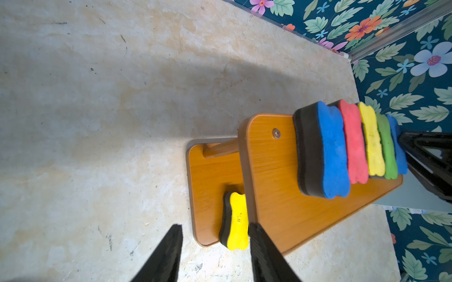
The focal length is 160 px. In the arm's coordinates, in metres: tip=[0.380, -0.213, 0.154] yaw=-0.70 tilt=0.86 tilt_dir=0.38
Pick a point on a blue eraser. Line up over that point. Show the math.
Blue eraser: pixel (401, 157)
Spot straight below the gripper: (169, 206)
Gap right in the image ≈ 0.220 m
Gap up in the image ≈ 0.055 m
Image right, in the arm's axes = (cos(yaw), sin(yaw)) = (cos(-0.70), sin(-0.70)) = (0.765, -0.644)
Image up, in the arm's axes = (-sin(yaw), cos(yaw)) = (0.644, 0.765)
Move = gap right × image right + gap up × image up = 0.220 × (0.765, -0.644) + 0.055 × (0.644, 0.765) = (0.204, -0.100) m
New position = tip + move = (0.380, -0.213) + (0.204, -0.100) = (0.584, -0.313) m
Length of the move = √(0.204² + (-0.100)²) = 0.227 m
Lined up before moving (within 0.02 m)? 0.227 ≥ 0.02, so no
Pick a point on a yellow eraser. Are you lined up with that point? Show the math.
Yellow eraser: pixel (374, 154)
Spot straight below the gripper: (169, 206)
Gap right in the image ≈ 0.160 m
Gap up in the image ≈ 0.052 m
Image right, in the arm's axes = (cos(yaw), sin(yaw)) = (cos(-0.70), sin(-0.70)) = (0.765, -0.644)
Image up, in the arm's axes = (-sin(yaw), cos(yaw)) = (0.644, 0.765)
Move = gap right × image right + gap up × image up = 0.160 × (0.765, -0.644) + 0.052 × (0.644, 0.765) = (0.156, -0.063) m
New position = tip + move = (0.380, -0.213) + (0.156, -0.063) = (0.536, -0.276) m
Length of the move = √(0.156² + (-0.063)²) = 0.168 m
Lined up (within 0.02 m)? 0.168 ≥ 0.02, so no
